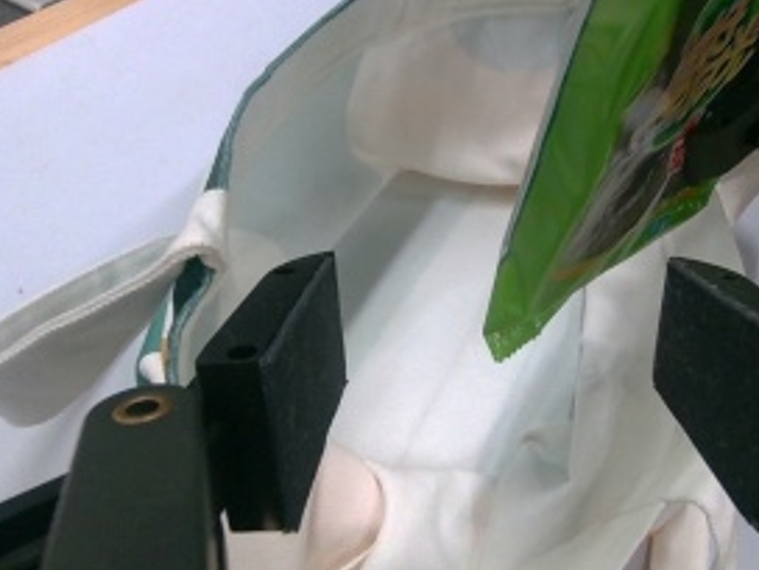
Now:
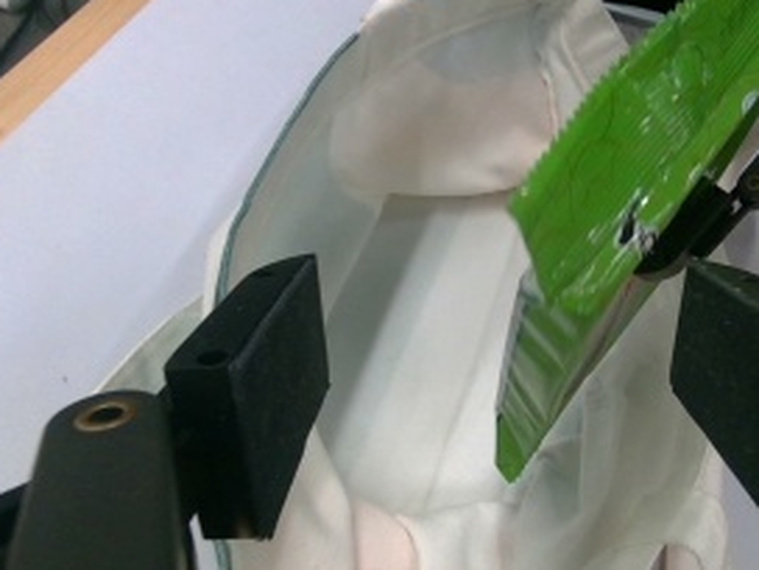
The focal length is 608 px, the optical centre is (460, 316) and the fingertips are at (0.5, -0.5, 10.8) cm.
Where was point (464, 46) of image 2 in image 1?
[496, 30]
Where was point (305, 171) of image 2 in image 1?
[314, 104]
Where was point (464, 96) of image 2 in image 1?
[489, 82]
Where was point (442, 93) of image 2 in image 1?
[468, 73]
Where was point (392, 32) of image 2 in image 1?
out of view
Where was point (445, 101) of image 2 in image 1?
[469, 82]
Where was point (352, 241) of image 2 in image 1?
[353, 201]
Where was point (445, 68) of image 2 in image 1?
[474, 47]
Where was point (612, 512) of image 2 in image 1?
[598, 494]
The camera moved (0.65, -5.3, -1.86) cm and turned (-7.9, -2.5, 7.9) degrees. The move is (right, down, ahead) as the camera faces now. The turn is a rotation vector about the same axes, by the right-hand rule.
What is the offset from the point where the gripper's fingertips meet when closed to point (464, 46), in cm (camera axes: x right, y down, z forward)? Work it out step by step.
Match in image 1: (496, 30)
Lens distortion: small
Without the rotation = (496, 30) rotated by (7.9, 2.5, -7.9) degrees = (478, -85)
Shift in y = -85 - 46 = -131 px
Pixels from centre = -85 - 316 = -401 px
Depth = (focal length * move down - pixels from centre * move ahead) / shift = (608 * (-5.3) - (-401) * (-1.86)) / (-131) = (-3222.4 - 745.86) / (-131) = -3968.26 / (-131) = 30.3 cm
Right of the camera = (x - centre x) * depth / focal length = (464 - 460) * 30.3 / 608 = 0.2 cm
Down from the camera = (y - centre y) * depth / focal length = (46 - 316) * 30.3 / 608 = -13.5 cm
Offset = (right, down, depth) - fingertips = (0.2, -13.5, 30.3) - (0.5, -0.5, 10.8) = (-0.3, -13.0, 19.5) cm
Between the fingers? no
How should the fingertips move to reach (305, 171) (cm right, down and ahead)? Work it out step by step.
Match in image 1: (314, 104)
Lens distortion: small
Without the rotation = (314, 104) rotated by (7.9, 2.5, -7.9) degrees = (299, 30)
Shift in y = 30 - 171 = -141 px
Pixels from centre = 30 - 316 = -286 px
Depth = (focal length * move down - pixels from centre * move ahead) / shift = (608 * (-5.3) - (-286) * (-1.86)) / (-141) = (-3222.4 - 531.96) / (-141) = -3754.36 / (-141) = 26.6 cm
Right of the camera = (x - centre x) * depth / focal length = (305 - 460) * 26.6 / 608 = -6.8 cm
Down from the camera = (y - centre y) * depth / focal length = (171 - 316) * 26.6 / 608 = -6.3 cm
Offset = (right, down, depth) - fingertips = (-6.8, -6.3, 26.6) - (0.5, -0.5, 10.8) = (-7.3, -5.8, 15.8) cm
Between the fingers? no
